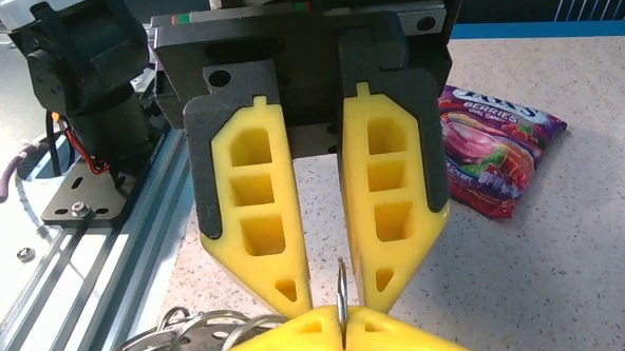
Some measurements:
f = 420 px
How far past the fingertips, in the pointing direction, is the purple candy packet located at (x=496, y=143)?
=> 0.278 m
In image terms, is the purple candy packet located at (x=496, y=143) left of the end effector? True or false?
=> false
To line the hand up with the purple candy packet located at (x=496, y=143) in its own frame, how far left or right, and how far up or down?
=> right 0.139 m; down 0.067 m
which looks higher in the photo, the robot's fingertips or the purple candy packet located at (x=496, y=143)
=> the purple candy packet located at (x=496, y=143)
